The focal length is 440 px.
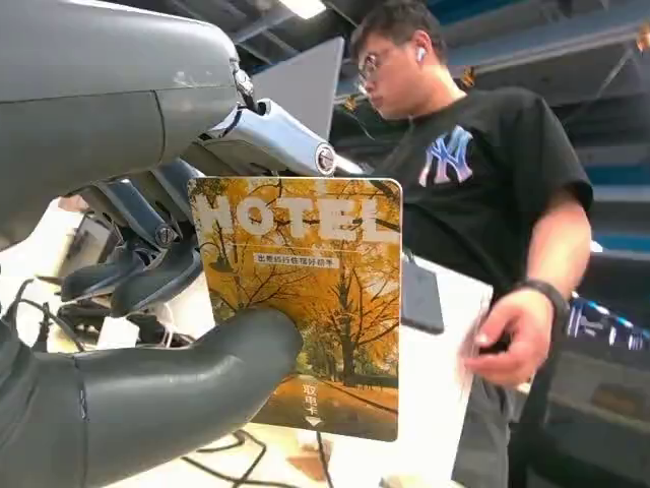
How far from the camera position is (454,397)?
533 mm

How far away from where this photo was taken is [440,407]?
521 mm

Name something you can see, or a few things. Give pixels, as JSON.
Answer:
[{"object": "yellow HOTEL card", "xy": [314, 304]}]

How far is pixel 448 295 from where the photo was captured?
0.528 metres

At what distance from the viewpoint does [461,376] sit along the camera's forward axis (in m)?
0.539

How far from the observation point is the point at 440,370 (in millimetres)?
521

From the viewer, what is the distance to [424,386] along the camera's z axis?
50.7cm

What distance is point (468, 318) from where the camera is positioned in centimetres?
54.5

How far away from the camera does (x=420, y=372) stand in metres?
0.505
